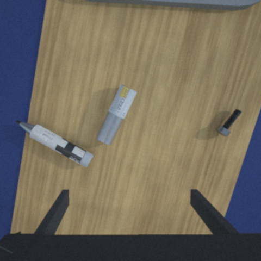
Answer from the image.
Could you estimate how far the point at (118, 91) is from the camera? Approximately 22.5 cm.
How far into the scene is the marker at (57, 143), counting from the camera? It's 22.9 cm away.
quick check: the point at (227, 199) or the battery at (116, 115) closer to cam? That's the battery at (116, 115).
Judge whether the bolt at (228, 123) lies more than 50 cm away from the camera. Nope
So how far away from us is the point at (13, 109) in this picture? 24.2 cm or so.
